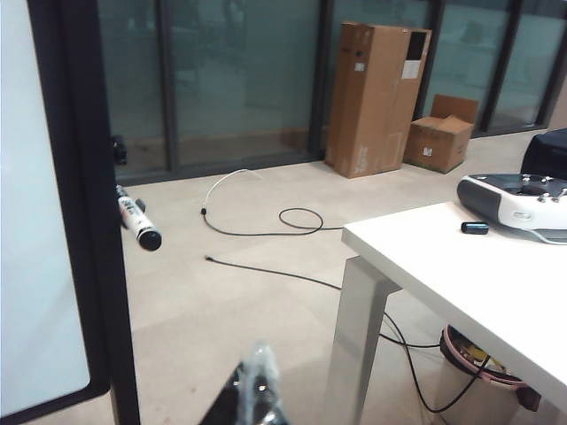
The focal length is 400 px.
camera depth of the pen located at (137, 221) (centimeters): 28
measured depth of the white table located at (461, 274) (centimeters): 43
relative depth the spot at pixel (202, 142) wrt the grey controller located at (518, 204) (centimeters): 200
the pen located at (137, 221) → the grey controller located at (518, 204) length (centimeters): 45
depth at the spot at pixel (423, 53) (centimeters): 255
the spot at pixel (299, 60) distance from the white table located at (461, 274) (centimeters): 239
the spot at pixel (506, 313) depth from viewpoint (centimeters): 38
